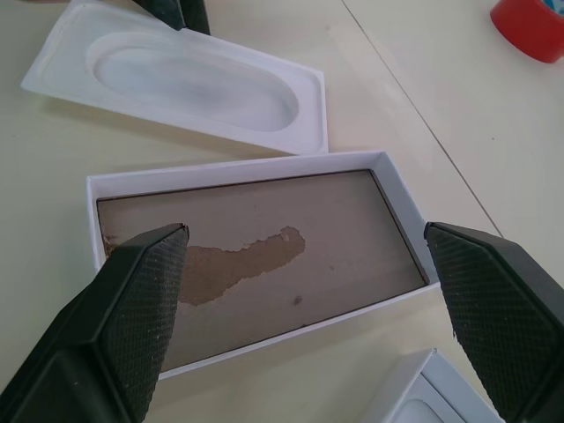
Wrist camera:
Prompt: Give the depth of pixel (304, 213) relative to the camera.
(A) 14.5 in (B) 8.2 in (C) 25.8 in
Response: (B)

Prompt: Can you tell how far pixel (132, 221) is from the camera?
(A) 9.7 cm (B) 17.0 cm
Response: (B)

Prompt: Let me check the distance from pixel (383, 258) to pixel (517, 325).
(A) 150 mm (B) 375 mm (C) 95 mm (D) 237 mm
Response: (A)

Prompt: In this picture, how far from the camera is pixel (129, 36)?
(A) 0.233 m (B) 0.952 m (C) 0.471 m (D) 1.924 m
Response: (A)

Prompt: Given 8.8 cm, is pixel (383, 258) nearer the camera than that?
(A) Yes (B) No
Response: (B)

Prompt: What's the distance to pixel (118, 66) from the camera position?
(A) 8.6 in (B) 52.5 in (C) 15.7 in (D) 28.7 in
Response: (A)

